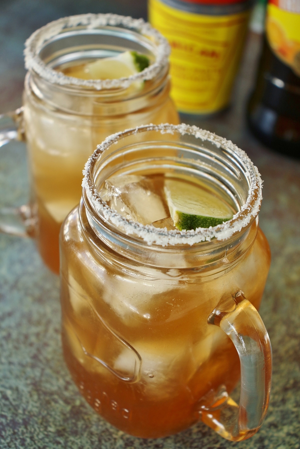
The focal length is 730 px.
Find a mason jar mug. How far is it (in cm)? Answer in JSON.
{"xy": [167, 292], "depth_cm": 29.2}
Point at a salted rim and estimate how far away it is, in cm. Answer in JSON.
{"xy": [175, 234], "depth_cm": 27.1}
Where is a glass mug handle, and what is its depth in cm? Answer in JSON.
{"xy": [250, 372], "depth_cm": 29.7}
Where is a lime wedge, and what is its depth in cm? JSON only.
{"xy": [116, 66], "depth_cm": 38.4}
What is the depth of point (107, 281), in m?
0.30
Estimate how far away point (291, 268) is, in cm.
44.5
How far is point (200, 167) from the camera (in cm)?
33.8
